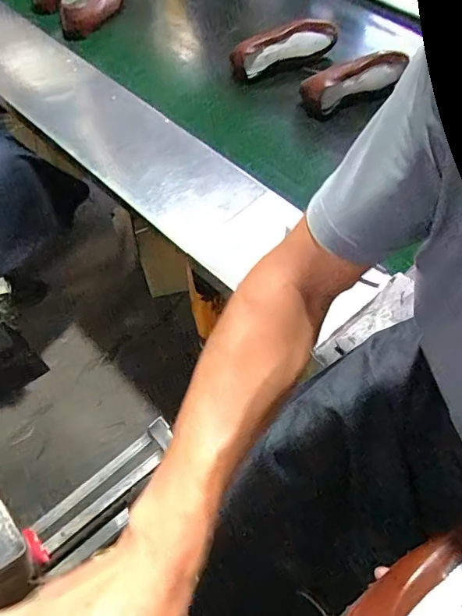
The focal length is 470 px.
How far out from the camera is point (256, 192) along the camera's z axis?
0.946 meters

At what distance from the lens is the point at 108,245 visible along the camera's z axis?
5.836 ft

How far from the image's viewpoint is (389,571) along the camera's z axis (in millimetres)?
440

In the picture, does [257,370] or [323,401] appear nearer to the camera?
[257,370]

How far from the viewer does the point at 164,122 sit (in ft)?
3.569

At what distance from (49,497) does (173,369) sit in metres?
0.520

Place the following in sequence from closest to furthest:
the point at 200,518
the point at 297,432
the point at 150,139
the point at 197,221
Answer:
the point at 200,518, the point at 297,432, the point at 197,221, the point at 150,139

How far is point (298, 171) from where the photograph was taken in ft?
3.486

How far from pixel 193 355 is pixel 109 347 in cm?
28.2

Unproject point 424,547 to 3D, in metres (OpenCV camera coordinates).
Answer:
(0.181, 0.225, 0.440)

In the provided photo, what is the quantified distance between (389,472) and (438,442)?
7.0 centimetres

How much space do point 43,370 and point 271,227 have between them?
0.976 m

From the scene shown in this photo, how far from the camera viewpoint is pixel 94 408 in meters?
1.468

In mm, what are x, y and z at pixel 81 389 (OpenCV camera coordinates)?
(-478, 261, 1496)

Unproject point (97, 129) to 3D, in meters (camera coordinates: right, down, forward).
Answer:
(-0.297, -0.398, 1.044)

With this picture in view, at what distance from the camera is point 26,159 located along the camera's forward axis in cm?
110.8

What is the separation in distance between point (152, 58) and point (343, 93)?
771mm

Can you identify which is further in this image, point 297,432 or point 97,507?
point 97,507

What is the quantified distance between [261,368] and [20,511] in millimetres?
1147

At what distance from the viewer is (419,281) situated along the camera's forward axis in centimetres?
41.7

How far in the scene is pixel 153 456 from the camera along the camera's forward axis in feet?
3.725

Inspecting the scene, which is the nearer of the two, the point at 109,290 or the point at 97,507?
the point at 97,507

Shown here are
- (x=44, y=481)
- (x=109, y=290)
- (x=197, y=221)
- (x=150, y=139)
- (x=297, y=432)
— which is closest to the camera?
(x=297, y=432)
